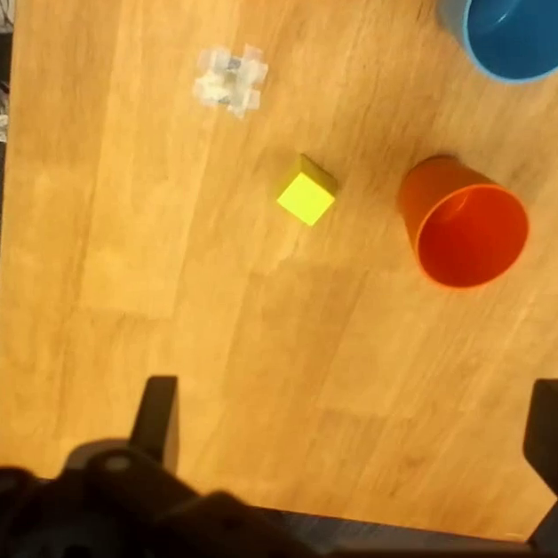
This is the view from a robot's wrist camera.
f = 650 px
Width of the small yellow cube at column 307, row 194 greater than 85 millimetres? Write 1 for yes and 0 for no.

0

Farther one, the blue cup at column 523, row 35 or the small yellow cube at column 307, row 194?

small yellow cube

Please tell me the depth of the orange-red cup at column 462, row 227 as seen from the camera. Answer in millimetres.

496

